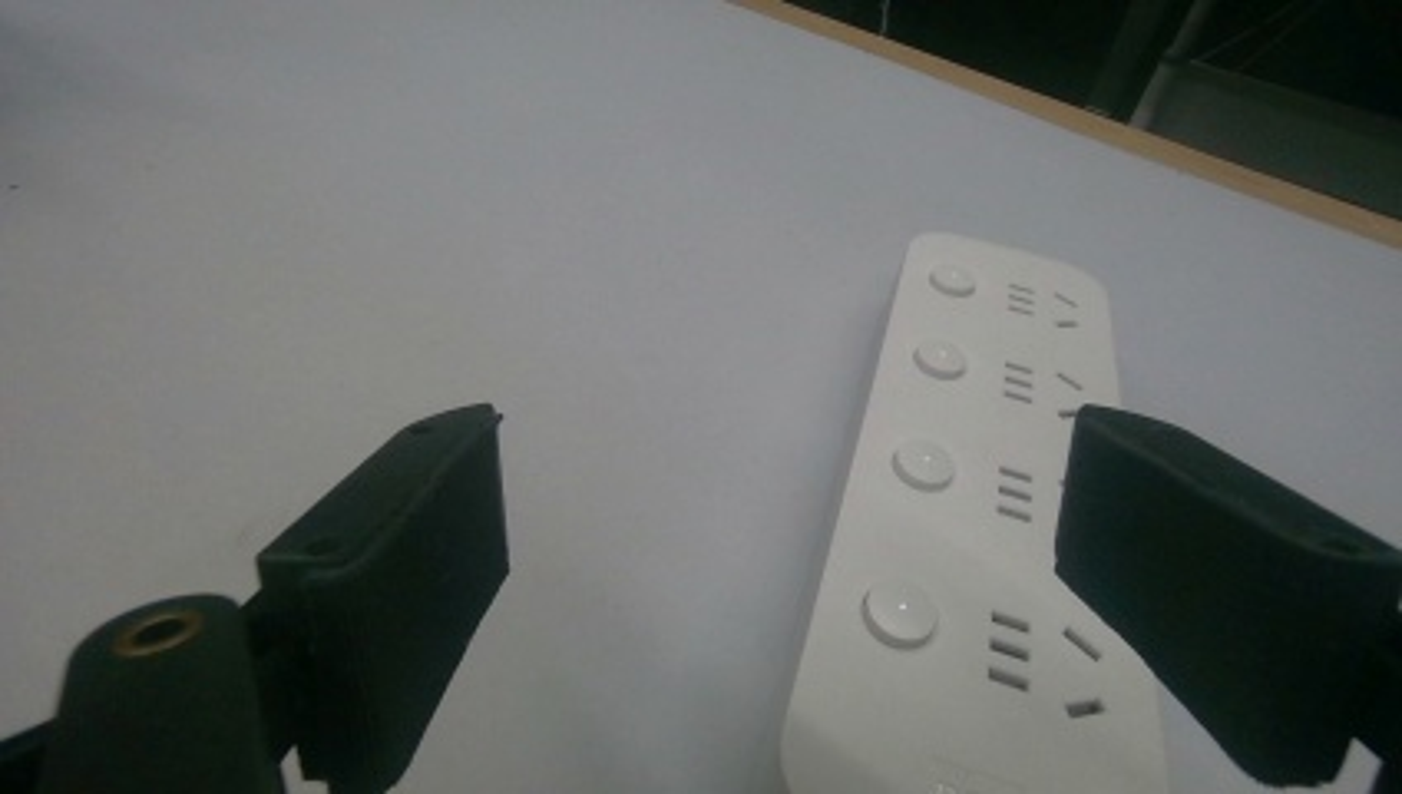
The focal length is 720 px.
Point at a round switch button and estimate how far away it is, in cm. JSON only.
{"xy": [897, 607], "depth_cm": 13.6}
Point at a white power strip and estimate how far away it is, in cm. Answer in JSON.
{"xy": [977, 693], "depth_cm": 12.6}
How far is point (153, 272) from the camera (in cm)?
24.0
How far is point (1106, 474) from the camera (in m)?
0.087
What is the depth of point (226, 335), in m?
0.222
